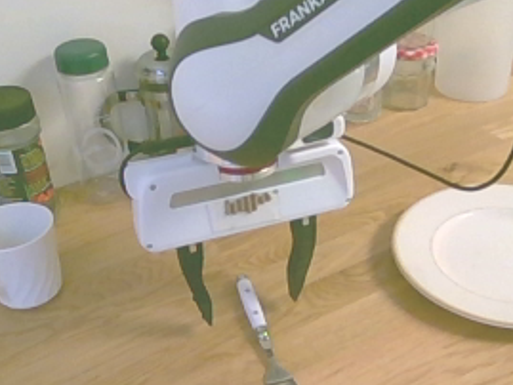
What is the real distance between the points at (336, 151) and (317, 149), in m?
0.019
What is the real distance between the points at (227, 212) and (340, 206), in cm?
10.9
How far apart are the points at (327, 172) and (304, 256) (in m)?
0.092
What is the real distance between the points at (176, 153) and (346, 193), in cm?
16.2
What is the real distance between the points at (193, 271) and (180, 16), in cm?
22.9
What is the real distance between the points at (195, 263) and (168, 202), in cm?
7.1
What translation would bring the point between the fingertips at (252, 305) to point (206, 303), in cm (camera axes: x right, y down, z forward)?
-4.1, -0.5, -3.5
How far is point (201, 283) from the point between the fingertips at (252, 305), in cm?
7.1
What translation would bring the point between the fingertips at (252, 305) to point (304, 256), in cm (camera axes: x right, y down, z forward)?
5.1, -5.0, -2.1
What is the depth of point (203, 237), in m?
0.660
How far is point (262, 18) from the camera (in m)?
0.427
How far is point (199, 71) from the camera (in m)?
0.457
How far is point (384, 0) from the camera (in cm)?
38.8
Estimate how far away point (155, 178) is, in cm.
61.5
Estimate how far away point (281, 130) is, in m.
0.459
